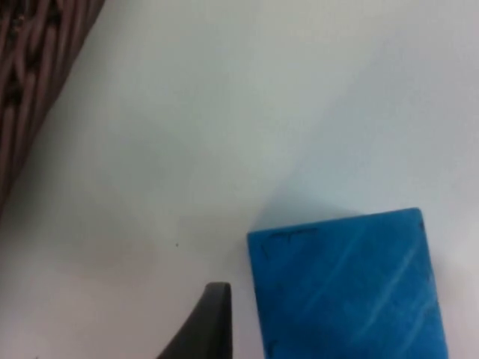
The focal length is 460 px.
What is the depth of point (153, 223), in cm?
17.2
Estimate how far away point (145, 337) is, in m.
0.167
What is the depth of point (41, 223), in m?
0.172
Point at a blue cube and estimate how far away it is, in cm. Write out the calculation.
Position in the image: (349, 287)
Edges: (257, 308), (435, 282)
Apparent span = sqrt((435 - 257)^2 + (308 - 282)^2) = 180 px
True span: about 4.7 cm
Depth = focal length * true span / apparent span = 460 * 4.7 / 180 = 12.0 cm
